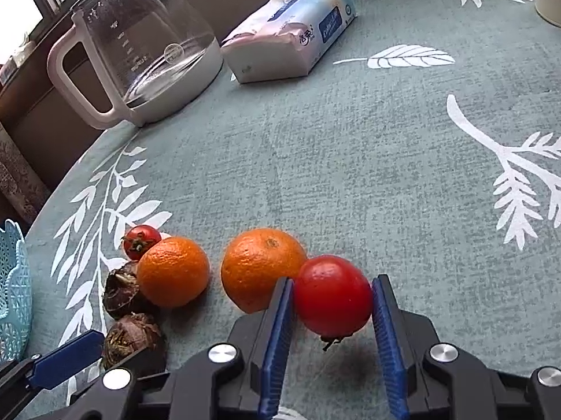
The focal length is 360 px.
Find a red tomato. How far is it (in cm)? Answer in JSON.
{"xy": [331, 289], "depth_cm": 11.0}
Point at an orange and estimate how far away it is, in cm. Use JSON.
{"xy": [260, 256], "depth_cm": 13.8}
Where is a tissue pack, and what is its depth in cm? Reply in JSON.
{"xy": [283, 39], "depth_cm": 28.2}
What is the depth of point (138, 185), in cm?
28.2
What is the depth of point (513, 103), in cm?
18.2
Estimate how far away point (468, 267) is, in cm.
13.4
